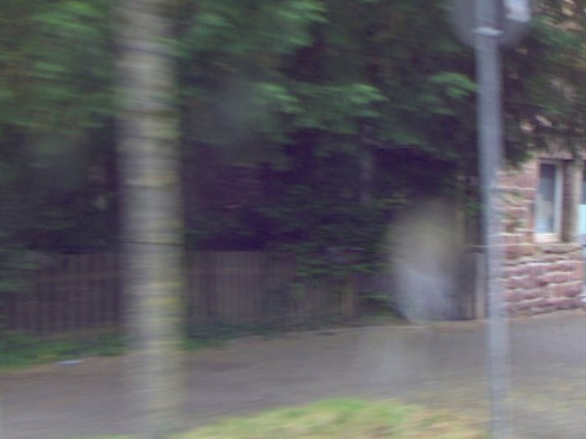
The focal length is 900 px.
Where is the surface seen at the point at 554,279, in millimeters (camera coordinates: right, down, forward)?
(3710, 824, 12577)

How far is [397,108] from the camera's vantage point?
715 centimetres

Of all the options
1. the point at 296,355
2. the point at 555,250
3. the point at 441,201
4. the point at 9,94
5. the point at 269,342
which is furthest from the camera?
the point at 555,250

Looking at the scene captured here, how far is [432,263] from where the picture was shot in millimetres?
11263

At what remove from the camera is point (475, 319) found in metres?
11.2

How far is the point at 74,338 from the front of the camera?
7554 millimetres

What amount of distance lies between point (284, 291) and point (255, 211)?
1.53 meters

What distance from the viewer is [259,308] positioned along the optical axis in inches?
350

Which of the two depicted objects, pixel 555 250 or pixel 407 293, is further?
pixel 555 250

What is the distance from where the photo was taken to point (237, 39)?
598cm

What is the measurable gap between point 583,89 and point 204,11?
3086 millimetres

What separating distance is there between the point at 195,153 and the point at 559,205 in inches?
252

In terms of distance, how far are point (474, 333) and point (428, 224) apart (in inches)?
113

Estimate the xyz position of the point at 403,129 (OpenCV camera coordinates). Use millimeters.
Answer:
(878, -688, 7102)

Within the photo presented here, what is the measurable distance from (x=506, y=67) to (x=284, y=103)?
2542mm

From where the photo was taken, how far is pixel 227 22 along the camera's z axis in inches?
235

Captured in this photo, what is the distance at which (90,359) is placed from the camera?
7.31m

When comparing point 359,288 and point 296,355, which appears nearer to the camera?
point 296,355

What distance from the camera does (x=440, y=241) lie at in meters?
12.1

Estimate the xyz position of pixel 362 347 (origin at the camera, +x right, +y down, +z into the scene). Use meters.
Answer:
(0.66, 1.17, 8.50)

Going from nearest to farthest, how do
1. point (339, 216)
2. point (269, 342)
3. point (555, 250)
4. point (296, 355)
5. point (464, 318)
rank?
point (296, 355) < point (269, 342) < point (339, 216) < point (464, 318) < point (555, 250)

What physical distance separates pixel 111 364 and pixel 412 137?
9.69 ft

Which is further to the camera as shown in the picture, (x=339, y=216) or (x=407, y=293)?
(x=407, y=293)
